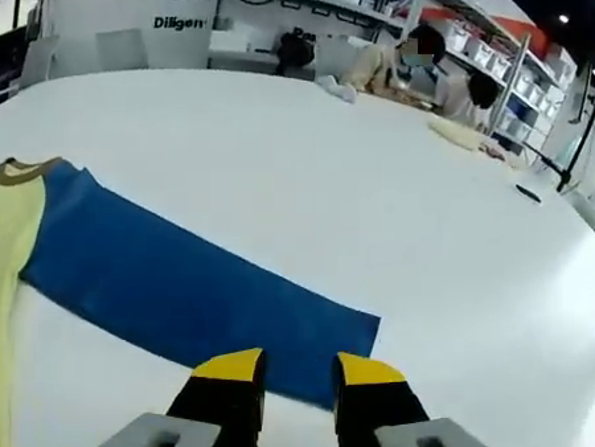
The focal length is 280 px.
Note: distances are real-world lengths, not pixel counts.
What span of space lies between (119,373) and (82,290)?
78mm

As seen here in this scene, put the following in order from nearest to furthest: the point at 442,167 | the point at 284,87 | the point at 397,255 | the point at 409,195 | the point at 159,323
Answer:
the point at 159,323, the point at 397,255, the point at 409,195, the point at 442,167, the point at 284,87

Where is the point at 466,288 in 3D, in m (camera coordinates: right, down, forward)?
(0.191, 0.073, 0.269)

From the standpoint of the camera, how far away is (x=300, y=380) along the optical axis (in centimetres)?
16.6

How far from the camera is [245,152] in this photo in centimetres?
38.9

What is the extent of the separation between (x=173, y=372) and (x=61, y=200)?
0.22m

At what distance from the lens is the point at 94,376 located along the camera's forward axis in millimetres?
126

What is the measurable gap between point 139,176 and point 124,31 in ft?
6.49

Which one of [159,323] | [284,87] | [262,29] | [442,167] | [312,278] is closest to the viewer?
[159,323]

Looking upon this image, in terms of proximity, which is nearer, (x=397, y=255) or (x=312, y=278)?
(x=312, y=278)

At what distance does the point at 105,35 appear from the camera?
119.4 centimetres

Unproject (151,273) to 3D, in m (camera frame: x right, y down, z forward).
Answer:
(-0.118, 0.040, 0.202)

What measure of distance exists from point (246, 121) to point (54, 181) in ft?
1.14

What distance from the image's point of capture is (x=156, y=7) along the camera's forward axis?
5.440 ft

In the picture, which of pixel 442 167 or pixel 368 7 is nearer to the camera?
pixel 442 167

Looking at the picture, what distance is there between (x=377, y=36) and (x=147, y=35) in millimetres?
2169

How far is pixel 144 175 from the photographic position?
11.78 inches

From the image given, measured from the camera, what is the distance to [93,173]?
28.0cm

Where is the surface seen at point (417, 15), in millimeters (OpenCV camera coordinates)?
(958, -1649, 1603)

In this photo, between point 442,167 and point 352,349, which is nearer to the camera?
point 352,349

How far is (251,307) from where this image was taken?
20.2cm

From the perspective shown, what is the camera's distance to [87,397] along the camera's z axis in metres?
0.11

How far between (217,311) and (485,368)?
0.24 meters
